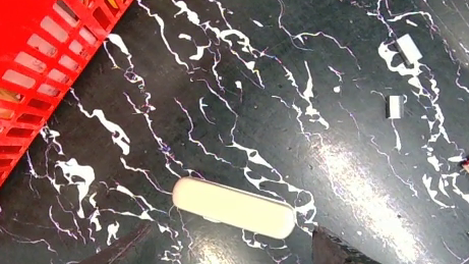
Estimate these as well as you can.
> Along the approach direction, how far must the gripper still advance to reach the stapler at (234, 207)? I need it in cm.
11.1 cm from the fingertips.
